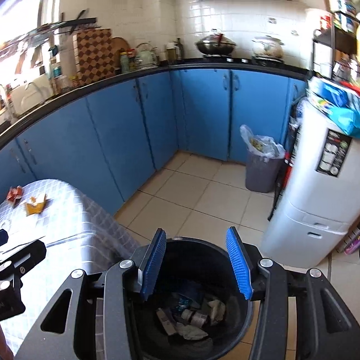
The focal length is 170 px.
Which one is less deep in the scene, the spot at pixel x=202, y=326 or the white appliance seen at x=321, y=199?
spot at pixel x=202, y=326
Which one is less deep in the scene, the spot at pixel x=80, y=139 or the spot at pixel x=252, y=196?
spot at pixel x=80, y=139
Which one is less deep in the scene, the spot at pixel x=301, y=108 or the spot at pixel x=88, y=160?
spot at pixel x=301, y=108
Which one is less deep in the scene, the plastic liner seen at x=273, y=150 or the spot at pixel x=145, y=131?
plastic liner seen at x=273, y=150
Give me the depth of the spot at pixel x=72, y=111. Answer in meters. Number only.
0.601
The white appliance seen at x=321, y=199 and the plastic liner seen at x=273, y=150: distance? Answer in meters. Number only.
0.547
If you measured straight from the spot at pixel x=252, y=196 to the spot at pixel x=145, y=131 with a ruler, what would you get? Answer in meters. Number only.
0.822
